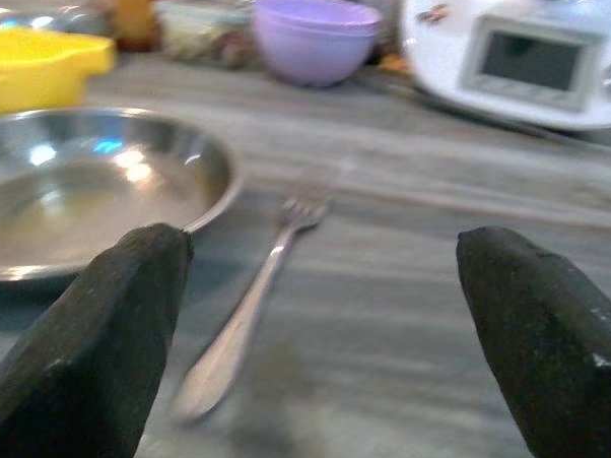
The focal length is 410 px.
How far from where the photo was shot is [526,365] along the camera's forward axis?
0.071 meters

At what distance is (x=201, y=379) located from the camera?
0.141 meters

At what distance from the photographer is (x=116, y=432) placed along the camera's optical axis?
0.064 m

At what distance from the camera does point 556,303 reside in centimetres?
6.5

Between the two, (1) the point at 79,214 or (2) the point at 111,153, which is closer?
(1) the point at 79,214

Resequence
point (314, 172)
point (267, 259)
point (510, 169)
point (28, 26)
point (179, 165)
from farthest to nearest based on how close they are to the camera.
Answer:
point (28, 26)
point (510, 169)
point (314, 172)
point (179, 165)
point (267, 259)

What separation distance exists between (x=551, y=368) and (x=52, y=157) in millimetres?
263

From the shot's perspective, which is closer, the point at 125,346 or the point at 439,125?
the point at 125,346

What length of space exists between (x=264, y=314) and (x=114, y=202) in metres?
0.110

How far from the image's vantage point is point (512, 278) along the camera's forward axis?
76 millimetres

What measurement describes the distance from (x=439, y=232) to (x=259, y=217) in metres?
0.104

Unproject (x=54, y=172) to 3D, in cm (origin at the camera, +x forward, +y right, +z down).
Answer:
(23.4, -14.3, -3.2)

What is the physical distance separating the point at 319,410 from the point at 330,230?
10.7 cm

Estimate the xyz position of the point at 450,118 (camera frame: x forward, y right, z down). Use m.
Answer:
(0.426, 0.151, -0.115)

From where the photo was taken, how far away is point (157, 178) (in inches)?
9.27

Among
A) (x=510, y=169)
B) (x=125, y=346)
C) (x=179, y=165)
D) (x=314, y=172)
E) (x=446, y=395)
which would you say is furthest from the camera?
(x=510, y=169)

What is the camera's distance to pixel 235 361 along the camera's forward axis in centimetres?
14.8

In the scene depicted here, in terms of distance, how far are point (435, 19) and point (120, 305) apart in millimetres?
459

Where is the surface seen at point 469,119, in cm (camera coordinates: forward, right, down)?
(43.3, 17.3, -11.6)

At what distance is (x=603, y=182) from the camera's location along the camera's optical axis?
0.333 meters

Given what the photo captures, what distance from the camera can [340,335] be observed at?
6.44 inches

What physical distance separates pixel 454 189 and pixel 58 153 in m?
0.255

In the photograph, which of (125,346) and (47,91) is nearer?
(125,346)
